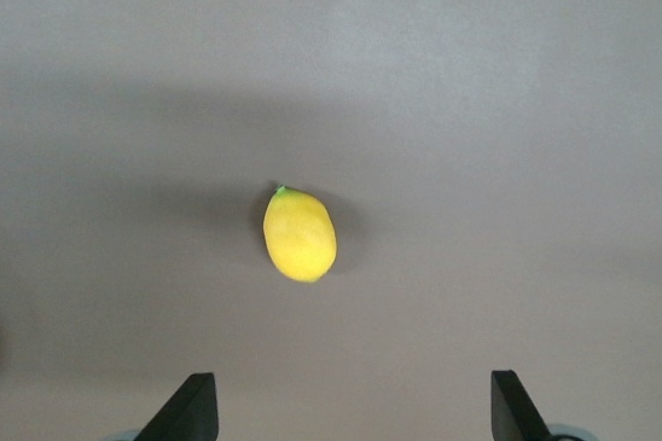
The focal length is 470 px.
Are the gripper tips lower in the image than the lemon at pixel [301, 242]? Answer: Yes.
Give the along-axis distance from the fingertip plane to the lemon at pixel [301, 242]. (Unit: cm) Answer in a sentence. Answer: The fingertips would draw even with the lemon at pixel [301, 242] after a forward move of 24cm.
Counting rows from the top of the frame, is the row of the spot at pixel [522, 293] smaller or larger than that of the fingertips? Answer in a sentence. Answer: The row number is smaller for the spot at pixel [522, 293].
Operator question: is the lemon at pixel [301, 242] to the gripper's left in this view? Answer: Yes.
